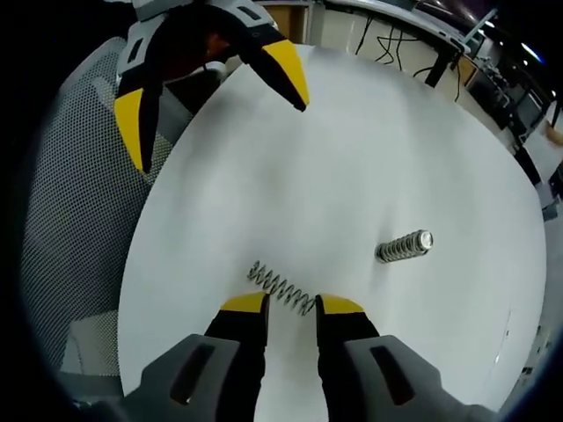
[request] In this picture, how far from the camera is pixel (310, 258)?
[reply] About 0.139 m.
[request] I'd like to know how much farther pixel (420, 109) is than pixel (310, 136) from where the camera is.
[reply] About 0.032 m.
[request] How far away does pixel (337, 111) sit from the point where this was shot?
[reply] Roughly 0.191 m.
